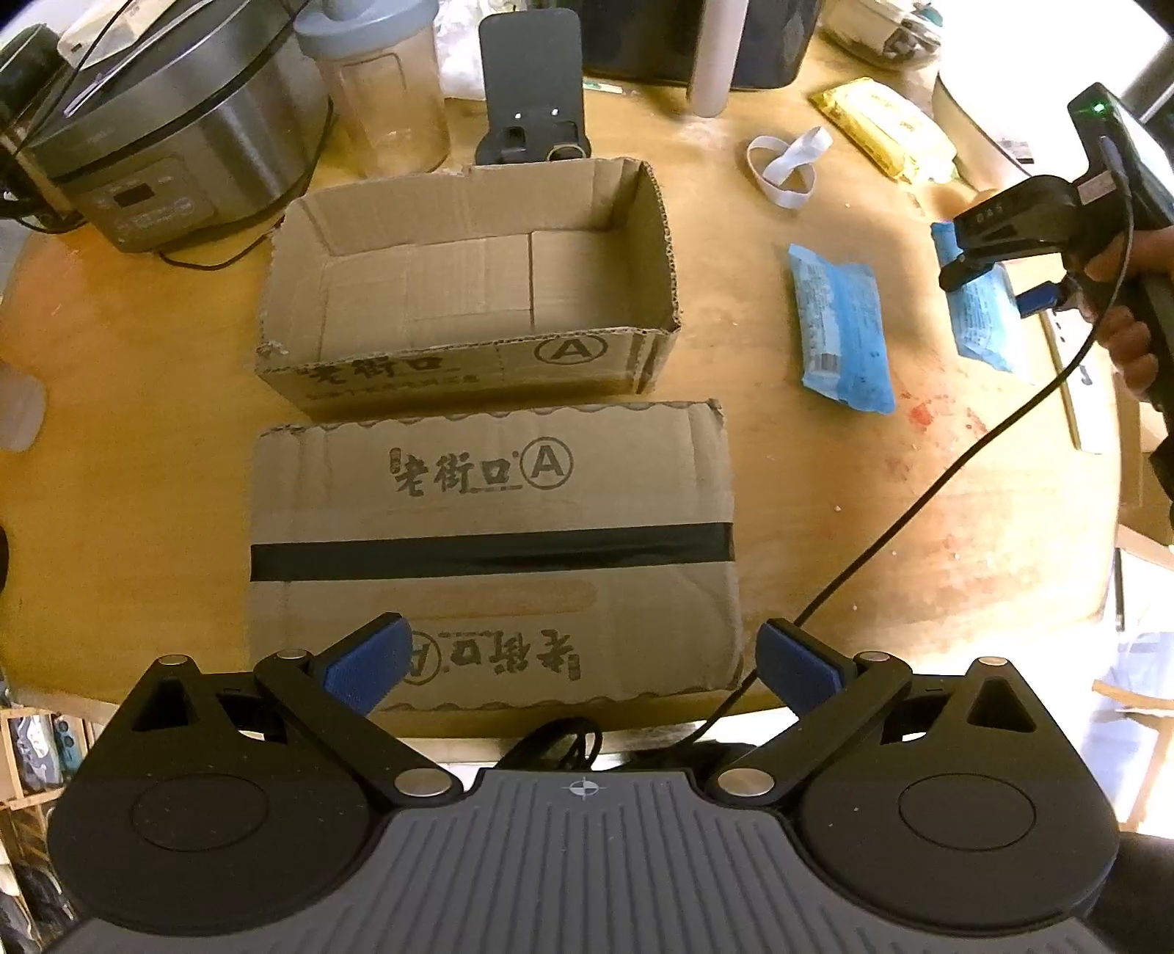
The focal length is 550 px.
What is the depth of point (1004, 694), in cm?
7.1
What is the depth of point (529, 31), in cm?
25.5
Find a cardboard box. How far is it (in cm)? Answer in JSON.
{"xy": [556, 555], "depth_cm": 23.1}
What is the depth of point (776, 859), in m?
0.046
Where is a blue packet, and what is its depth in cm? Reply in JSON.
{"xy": [845, 359], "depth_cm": 32.8}
